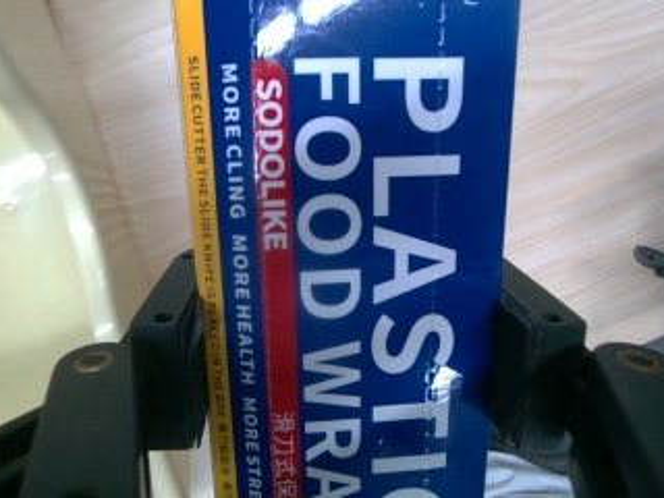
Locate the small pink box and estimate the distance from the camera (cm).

Small pink box not visible.

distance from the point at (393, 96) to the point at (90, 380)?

6 cm.

